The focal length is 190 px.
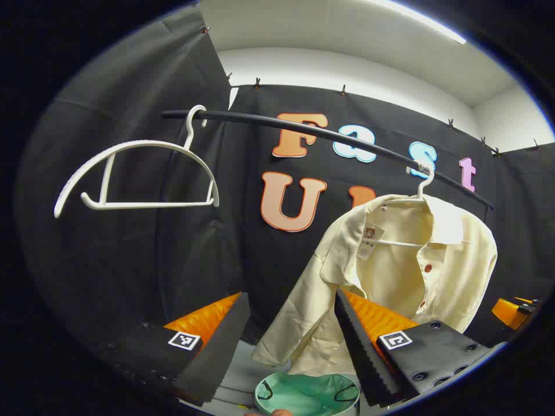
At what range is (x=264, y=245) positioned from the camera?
3.357ft

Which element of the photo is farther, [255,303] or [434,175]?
[255,303]

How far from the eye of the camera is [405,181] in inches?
32.85

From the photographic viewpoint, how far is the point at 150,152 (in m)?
0.521

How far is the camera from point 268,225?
39.84 inches

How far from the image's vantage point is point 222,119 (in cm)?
29.1

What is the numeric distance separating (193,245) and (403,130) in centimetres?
145.0

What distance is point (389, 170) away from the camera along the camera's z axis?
0.862 m

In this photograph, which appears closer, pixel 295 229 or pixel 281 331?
pixel 281 331

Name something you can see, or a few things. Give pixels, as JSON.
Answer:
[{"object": "green hamper", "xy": [306, 395]}, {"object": "empty hanger", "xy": [136, 174]}]

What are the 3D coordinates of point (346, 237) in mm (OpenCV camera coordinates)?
(147, 72, 374)

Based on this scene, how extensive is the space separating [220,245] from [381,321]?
1061 mm

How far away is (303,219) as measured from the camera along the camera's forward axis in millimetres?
944

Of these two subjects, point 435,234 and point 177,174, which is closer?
point 435,234

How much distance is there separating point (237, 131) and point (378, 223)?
1.003m

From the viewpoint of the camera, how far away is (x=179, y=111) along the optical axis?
10.95 inches

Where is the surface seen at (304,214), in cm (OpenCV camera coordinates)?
(14.1, 3.5, 94.2)

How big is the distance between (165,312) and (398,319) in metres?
0.403
